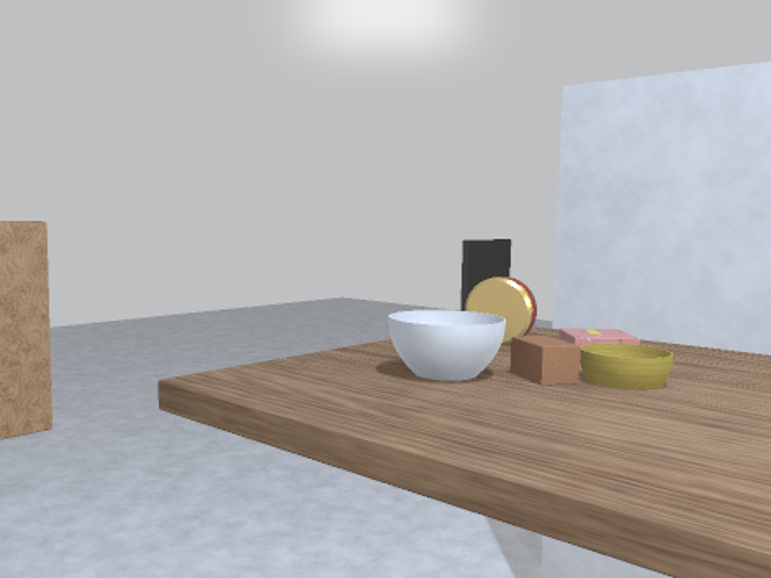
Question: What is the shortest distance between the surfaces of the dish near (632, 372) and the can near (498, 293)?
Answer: 15 centimetres

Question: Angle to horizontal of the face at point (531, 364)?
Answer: 90 degrees

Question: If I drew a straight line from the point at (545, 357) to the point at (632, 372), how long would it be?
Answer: 8 centimetres

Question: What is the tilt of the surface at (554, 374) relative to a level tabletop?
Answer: 90 degrees

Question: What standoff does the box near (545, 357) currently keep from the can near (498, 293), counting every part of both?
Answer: 14 centimetres

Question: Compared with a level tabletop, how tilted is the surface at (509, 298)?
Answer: 90 degrees

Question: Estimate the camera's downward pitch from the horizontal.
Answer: 5 degrees

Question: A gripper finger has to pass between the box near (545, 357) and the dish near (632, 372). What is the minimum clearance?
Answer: 1 centimetre

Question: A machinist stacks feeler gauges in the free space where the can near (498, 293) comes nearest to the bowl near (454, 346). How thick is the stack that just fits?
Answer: 14 centimetres

